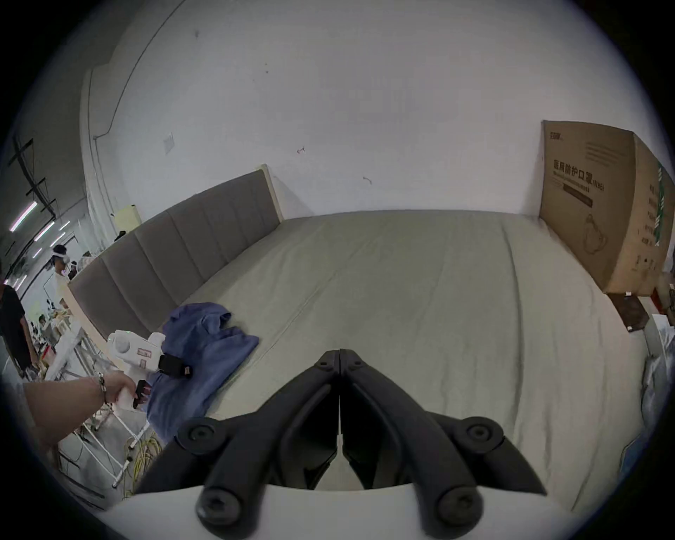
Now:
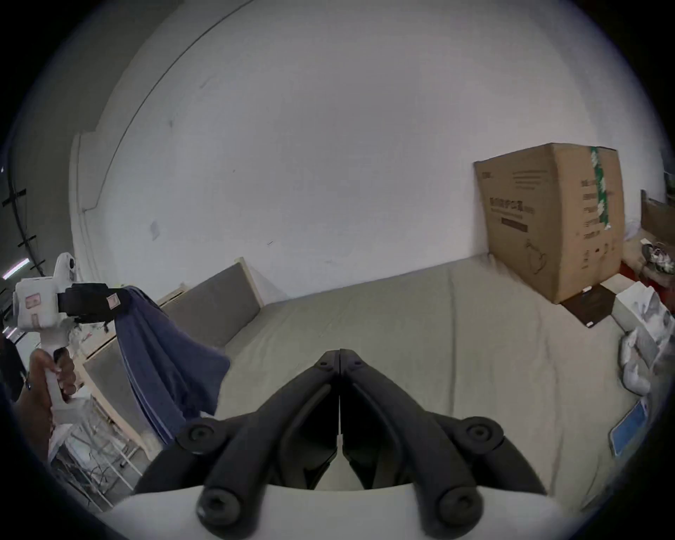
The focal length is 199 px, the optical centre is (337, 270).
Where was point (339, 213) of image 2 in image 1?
[388, 127]
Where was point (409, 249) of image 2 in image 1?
[460, 184]
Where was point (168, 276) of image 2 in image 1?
[180, 190]
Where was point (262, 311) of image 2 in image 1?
[281, 226]
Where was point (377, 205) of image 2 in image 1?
[434, 127]
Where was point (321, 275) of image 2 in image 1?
[355, 194]
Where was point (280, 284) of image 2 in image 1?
[304, 199]
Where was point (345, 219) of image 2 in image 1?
[394, 134]
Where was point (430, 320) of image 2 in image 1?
[486, 264]
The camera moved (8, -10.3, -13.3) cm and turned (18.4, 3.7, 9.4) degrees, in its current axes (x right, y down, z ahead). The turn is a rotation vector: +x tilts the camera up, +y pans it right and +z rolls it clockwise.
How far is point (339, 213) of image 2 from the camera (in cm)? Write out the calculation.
Same point in image 1: (388, 127)
Lens distortion: too large to triangulate
Depth by eye: about 105.4 cm
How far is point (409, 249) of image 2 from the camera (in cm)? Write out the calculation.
Same point in image 1: (460, 184)
Lens distortion: too large to triangulate
Depth by eye: about 103.4 cm
